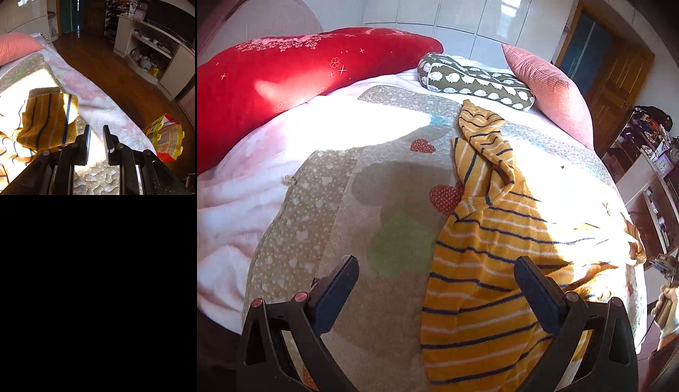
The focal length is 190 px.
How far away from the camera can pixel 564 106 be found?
401mm

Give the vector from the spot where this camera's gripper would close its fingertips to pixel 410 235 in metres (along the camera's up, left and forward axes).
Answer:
(-0.004, 0.032, 0.090)

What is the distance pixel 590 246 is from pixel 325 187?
18.55 inches

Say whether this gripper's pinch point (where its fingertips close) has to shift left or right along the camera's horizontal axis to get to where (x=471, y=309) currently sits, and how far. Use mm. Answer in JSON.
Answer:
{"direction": "right", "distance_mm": 36}

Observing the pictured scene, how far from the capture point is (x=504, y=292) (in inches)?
7.30

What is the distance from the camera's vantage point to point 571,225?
0.276 meters

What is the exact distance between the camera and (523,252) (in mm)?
225

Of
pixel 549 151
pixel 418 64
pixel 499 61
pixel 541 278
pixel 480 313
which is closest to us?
pixel 541 278

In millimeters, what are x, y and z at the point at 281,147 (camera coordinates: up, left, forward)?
(112, 309, 261)

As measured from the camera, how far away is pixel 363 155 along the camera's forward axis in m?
0.280

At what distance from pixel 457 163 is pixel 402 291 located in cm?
20.7

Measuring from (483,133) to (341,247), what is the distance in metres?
0.313

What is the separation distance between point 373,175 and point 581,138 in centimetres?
72.7

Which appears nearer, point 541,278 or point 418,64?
point 541,278

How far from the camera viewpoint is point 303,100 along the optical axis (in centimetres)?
35.0

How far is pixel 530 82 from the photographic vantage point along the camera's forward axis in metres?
0.454

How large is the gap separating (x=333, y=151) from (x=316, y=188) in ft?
0.260

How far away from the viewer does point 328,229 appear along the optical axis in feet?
0.654

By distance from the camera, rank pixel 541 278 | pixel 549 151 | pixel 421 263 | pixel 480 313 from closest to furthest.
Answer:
pixel 541 278 < pixel 480 313 < pixel 421 263 < pixel 549 151

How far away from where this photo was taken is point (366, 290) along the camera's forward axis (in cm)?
16.7

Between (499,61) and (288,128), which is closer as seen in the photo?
(288,128)

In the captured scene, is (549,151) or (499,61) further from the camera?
(499,61)

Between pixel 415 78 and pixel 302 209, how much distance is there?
56.0cm

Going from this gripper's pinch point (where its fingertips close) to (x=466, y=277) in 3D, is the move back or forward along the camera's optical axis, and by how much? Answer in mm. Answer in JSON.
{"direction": "forward", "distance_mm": 57}

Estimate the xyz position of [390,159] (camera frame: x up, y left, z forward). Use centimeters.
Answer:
(6.9, 7.3, 28.4)

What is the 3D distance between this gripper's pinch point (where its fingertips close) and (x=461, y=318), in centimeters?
8.9

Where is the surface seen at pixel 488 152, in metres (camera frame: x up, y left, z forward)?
(0.081, -0.085, 0.283)
